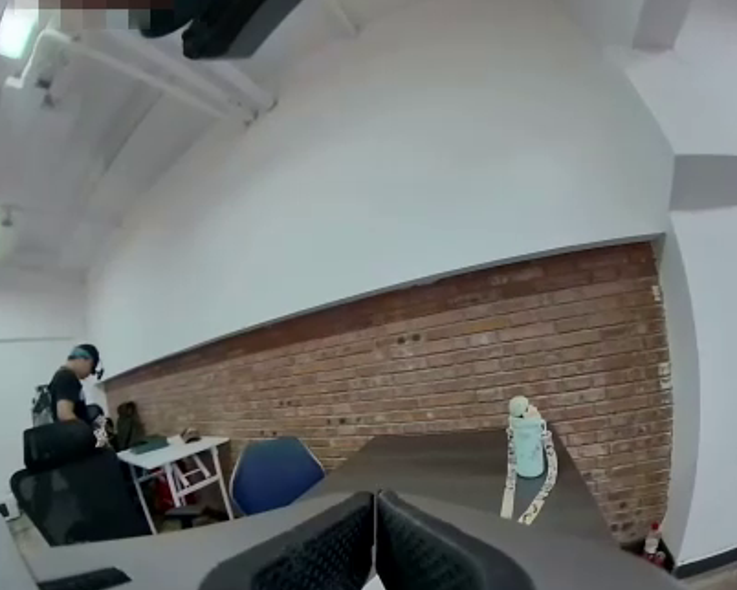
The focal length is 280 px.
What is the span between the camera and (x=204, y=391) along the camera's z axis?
76.69 inches

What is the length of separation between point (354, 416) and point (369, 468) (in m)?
0.476

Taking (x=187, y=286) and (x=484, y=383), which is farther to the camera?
(x=187, y=286)

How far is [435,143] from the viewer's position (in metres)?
1.250

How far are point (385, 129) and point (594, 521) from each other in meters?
1.696

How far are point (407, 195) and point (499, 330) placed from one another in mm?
743

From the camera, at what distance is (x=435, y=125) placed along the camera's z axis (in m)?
1.262

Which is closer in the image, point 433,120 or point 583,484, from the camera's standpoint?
point 583,484

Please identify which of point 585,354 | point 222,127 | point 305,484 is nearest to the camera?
point 585,354

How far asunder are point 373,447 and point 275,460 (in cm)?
52.3

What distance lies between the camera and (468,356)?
3.949ft

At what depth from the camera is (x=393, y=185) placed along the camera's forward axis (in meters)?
1.308

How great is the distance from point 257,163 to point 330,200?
70.7cm

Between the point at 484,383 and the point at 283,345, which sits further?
the point at 283,345

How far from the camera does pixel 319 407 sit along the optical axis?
4.842 feet

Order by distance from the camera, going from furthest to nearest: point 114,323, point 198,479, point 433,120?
point 114,323, point 198,479, point 433,120

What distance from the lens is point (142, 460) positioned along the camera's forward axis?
1353 millimetres

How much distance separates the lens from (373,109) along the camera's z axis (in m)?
1.419

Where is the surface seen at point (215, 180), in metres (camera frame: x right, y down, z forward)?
(-1.118, -0.886, 1.908)

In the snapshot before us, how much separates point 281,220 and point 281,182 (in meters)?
0.252

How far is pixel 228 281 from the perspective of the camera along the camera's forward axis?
1709 mm

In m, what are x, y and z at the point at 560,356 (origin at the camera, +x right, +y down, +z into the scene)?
(0.839, 0.237, 1.042)

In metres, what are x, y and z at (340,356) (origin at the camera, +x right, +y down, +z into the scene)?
(-0.156, 0.331, 1.466)
